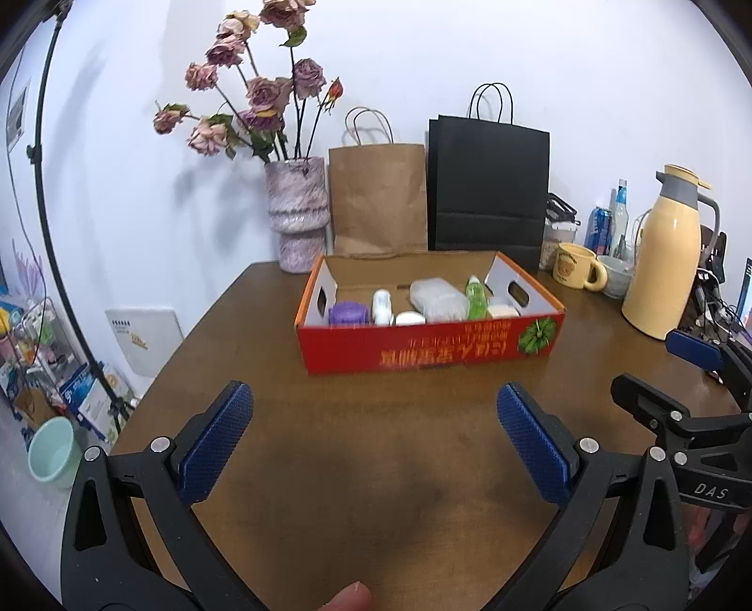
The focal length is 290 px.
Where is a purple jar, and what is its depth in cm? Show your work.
Location: (347, 313)
Opposite edges: (328, 313), (370, 313)
Span in the image = 370 - 328 = 42 px
Physical span: about 5.5 cm
Distance from the camera = focal length * physical span / span in the image = 290 * 5.5 / 42 = 38.0 cm
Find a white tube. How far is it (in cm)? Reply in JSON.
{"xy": [381, 305], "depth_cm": 41.4}
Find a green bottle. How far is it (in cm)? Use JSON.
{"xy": [477, 298], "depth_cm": 42.3}
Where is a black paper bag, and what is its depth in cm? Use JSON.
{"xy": [489, 188], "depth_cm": 51.8}
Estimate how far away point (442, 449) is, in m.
0.232
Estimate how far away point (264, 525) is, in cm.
16.2
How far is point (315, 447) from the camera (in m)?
0.237
